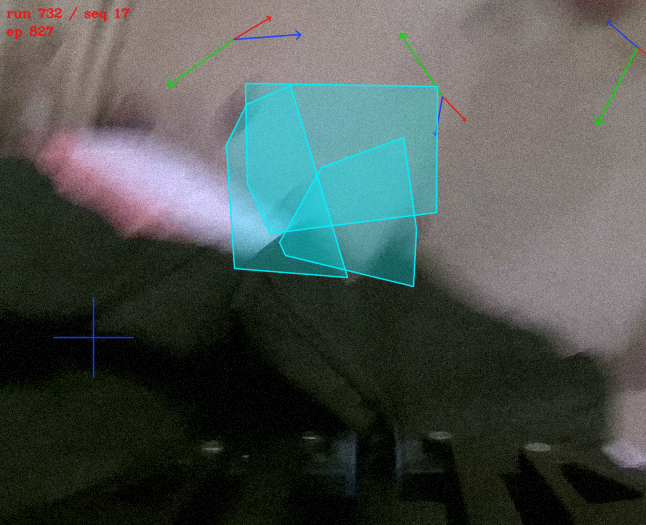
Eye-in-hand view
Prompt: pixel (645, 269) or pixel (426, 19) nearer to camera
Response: pixel (645, 269)

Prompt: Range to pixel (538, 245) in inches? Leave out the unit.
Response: 14.7

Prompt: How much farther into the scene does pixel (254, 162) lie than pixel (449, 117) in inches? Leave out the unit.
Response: 5.9

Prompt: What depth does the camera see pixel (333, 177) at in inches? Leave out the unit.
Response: 19.1

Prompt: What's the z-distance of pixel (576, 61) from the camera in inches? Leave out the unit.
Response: 11.7

